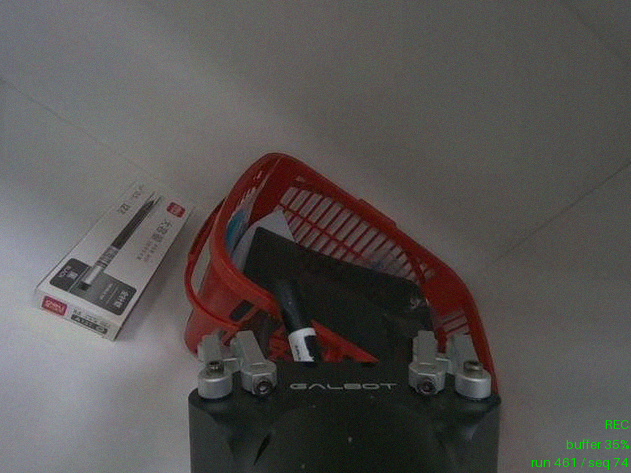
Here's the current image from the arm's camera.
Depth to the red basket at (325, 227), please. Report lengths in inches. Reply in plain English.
The estimated depth of the red basket at (325, 227) from the camera is 15.0 inches.
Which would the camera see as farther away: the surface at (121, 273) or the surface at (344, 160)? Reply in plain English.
Of the surface at (121, 273) and the surface at (344, 160), the one farther from the camera is the surface at (344, 160).
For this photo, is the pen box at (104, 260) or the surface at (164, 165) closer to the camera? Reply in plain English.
Comparing the pen box at (104, 260) with the surface at (164, 165), the nearer to the camera is the pen box at (104, 260).
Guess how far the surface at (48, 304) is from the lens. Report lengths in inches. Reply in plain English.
The surface at (48, 304) has a depth from the camera of 9.8 inches.
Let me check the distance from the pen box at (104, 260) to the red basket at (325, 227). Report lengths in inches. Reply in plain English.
Straight-line distance, the pen box at (104, 260) to the red basket at (325, 227): 7.7 inches.
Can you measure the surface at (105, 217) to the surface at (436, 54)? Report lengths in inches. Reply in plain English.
In the real scene, the surface at (105, 217) and the surface at (436, 54) are separated by 11.2 inches, point to point.
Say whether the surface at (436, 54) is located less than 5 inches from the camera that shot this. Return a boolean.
false
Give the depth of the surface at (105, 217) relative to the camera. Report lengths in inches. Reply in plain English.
The distance between the lens and the surface at (105, 217) is 12.0 inches.
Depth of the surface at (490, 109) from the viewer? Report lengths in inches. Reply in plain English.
In this image, the depth of the surface at (490, 109) is roughly 11.9 inches.
